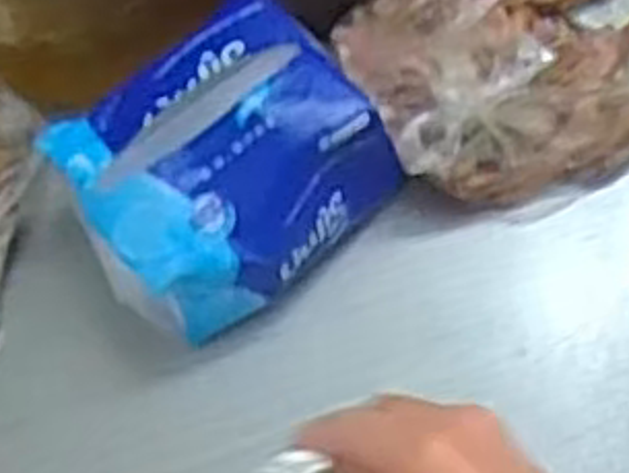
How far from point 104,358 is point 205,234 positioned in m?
0.085

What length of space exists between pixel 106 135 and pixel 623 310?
230mm

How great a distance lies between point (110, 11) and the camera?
23.30 inches

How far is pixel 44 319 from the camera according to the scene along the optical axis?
0.584 meters

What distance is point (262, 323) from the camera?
0.569m

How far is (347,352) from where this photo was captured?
1.831 feet

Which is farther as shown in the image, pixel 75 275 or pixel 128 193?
pixel 75 275

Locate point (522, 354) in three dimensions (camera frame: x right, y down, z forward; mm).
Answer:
(89, 51, 553)

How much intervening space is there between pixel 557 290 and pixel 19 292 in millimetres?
233

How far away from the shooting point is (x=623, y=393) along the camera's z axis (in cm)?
54.3

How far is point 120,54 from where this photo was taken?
1.985ft

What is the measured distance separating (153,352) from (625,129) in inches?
8.87

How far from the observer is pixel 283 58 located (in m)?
0.527

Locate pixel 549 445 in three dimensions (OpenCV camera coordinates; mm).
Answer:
(98, 88, 539)

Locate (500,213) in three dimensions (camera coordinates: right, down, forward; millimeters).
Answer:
(83, -10, 578)

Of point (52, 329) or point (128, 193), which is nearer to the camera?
point (128, 193)

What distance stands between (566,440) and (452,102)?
15.0 cm

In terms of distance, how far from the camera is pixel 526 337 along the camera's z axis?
0.556 m

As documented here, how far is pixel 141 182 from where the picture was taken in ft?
1.703

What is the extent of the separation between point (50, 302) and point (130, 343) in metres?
0.043
